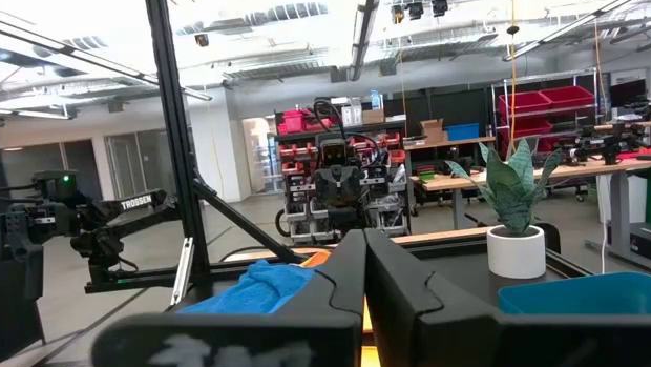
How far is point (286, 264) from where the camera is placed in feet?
2.42

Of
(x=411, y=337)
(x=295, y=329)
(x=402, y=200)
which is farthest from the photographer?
(x=402, y=200)

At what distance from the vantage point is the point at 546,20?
4.14 meters

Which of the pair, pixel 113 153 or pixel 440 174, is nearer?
pixel 440 174

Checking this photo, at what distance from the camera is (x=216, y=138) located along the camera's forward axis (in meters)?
4.85

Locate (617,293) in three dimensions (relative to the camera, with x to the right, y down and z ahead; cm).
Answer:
(36.5, 13.8, 41.6)

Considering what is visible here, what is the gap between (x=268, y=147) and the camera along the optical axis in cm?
487.6

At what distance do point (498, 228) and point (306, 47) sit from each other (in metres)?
4.17

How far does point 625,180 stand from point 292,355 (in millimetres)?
3077

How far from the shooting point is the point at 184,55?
4.16 metres

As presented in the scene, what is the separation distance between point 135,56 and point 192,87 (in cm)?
84.2

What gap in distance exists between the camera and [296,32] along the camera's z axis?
400.4 centimetres

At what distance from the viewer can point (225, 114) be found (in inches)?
189.67

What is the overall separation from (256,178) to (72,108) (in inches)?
105.97

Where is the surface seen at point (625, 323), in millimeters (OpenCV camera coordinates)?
(31, 14, 34)

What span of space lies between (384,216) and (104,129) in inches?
169.11

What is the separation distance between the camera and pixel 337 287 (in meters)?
0.07

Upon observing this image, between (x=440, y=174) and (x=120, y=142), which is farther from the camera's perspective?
(x=120, y=142)

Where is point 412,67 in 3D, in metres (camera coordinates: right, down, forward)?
(1.182, -1.573, 4.616)

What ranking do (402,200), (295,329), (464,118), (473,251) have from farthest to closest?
1. (464,118)
2. (402,200)
3. (473,251)
4. (295,329)

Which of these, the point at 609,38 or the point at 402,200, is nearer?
the point at 402,200

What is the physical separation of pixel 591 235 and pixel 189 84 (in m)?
4.89

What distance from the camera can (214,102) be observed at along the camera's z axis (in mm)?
4814
